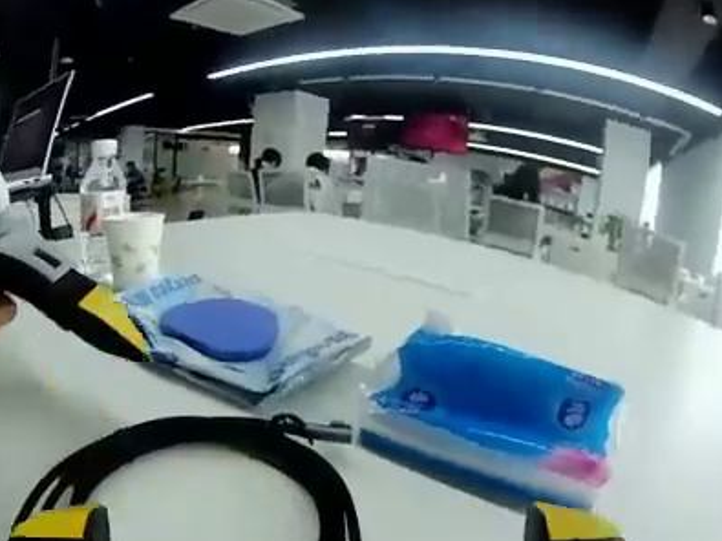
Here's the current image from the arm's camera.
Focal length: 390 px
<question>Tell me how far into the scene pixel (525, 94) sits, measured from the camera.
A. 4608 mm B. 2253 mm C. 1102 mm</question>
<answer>A</answer>
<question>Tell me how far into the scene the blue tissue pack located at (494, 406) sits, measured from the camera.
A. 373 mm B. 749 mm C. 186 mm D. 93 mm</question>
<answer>C</answer>
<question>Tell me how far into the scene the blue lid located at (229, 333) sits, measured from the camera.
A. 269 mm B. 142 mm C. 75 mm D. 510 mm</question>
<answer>A</answer>
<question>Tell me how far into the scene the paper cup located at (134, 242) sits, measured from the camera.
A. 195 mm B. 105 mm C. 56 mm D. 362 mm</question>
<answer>D</answer>
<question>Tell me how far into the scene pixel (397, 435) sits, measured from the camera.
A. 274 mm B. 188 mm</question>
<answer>B</answer>
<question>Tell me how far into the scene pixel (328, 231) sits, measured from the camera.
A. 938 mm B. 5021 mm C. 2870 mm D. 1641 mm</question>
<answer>A</answer>
